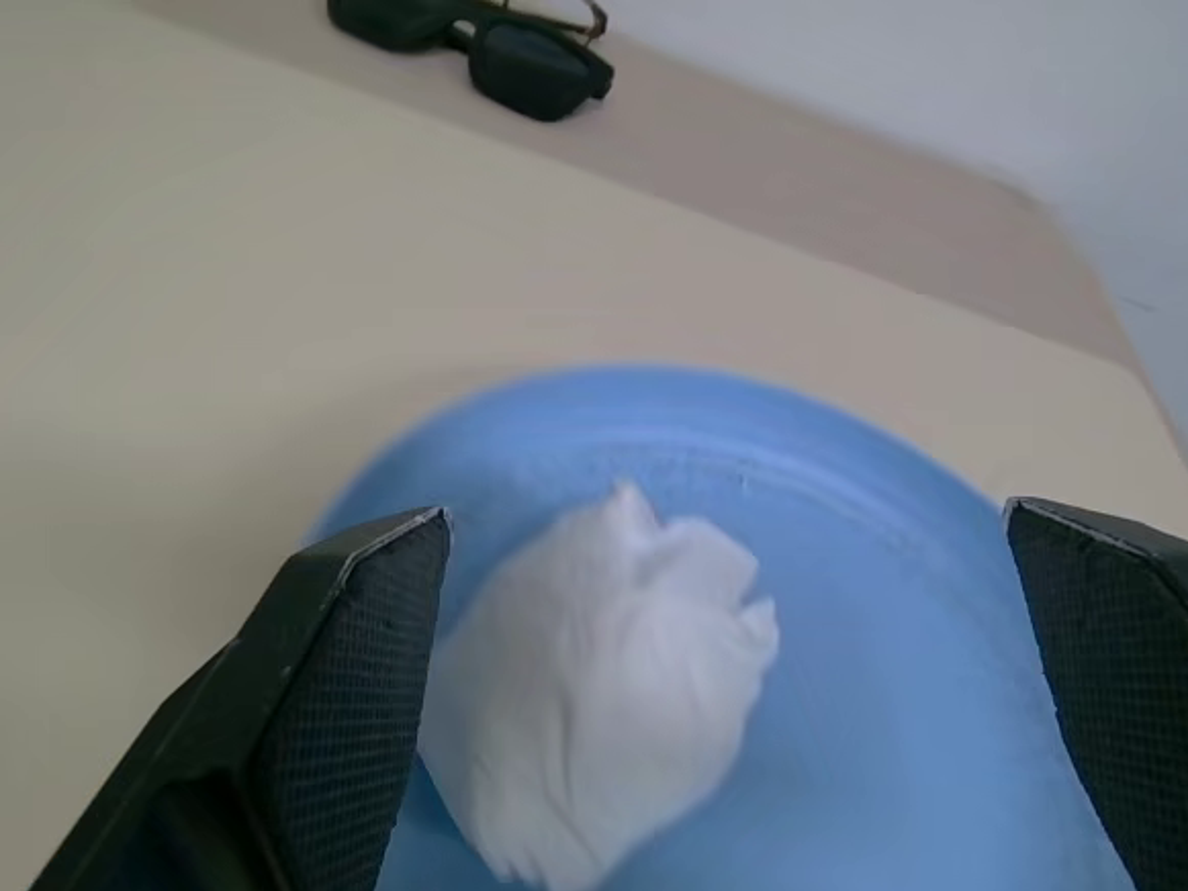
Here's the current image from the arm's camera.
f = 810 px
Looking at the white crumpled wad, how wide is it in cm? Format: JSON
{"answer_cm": 6.6}
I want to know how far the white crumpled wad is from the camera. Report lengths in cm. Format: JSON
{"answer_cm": 16.0}
